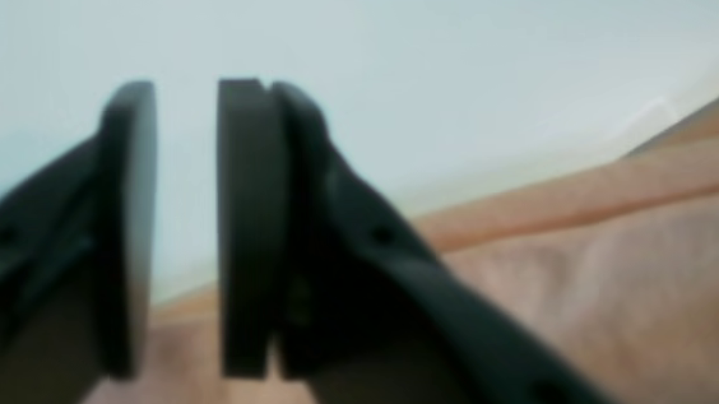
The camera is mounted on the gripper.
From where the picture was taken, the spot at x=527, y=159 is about 15.7 cm away.
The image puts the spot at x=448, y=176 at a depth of 15.5 cm.
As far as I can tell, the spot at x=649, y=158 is 15.9 cm from the camera.
